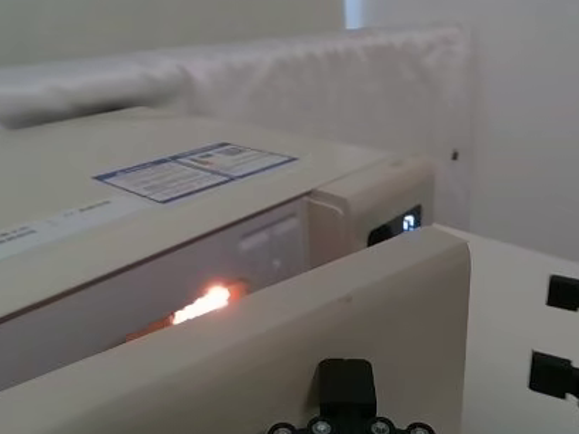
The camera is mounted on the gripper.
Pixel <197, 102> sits 542 millimeters from the camera.
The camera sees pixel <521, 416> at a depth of 460 millimeters.
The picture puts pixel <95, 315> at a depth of 191 millimeters.
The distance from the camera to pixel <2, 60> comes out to 523 millimeters.
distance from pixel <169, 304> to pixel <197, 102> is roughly 358 millimeters
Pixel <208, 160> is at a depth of 319 millimeters.
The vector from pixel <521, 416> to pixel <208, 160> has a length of 335 millimeters.
